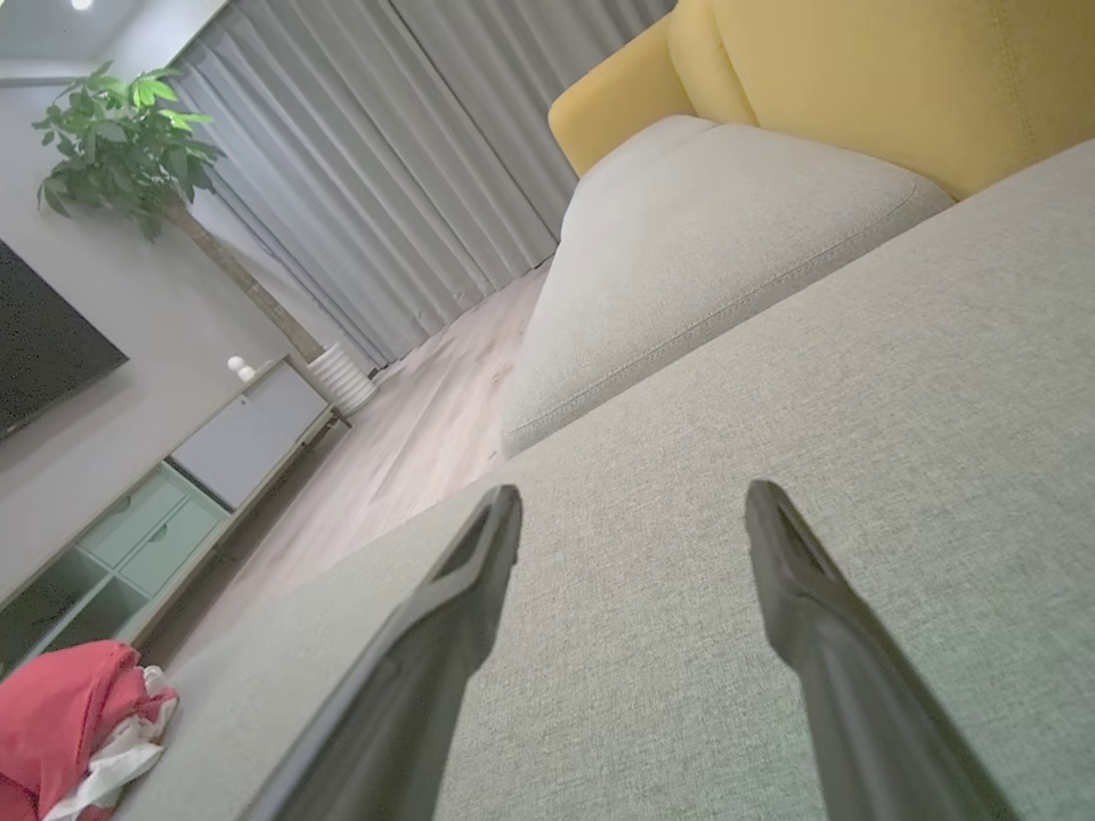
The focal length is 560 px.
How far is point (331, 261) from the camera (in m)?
3.756
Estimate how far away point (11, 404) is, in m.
1.948
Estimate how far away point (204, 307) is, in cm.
300.1
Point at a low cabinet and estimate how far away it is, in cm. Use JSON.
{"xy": [238, 433], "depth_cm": 246.2}
